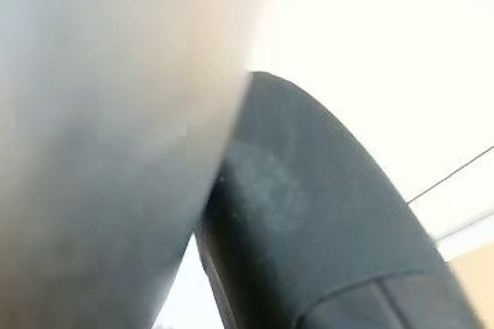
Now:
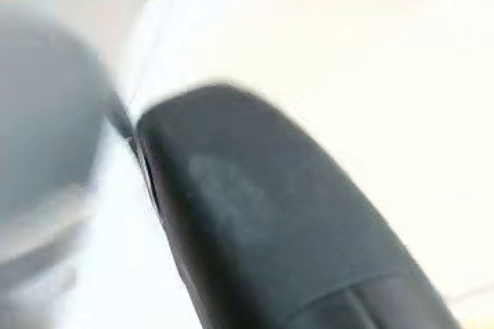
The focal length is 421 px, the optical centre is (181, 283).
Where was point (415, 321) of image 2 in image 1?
on the gripper
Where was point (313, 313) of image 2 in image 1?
on the gripper
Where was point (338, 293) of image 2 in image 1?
on the gripper
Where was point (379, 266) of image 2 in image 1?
on the gripper
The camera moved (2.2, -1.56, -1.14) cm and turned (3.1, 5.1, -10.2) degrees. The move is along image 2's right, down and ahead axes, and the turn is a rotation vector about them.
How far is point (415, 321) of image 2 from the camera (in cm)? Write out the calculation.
Same point in image 1: it moves with the camera, so can't triangulate
Depth ≈ 4.4 cm
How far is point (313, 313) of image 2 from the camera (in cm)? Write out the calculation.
Same point in image 1: it moves with the camera, so can't triangulate
Depth ≈ 4.6 cm
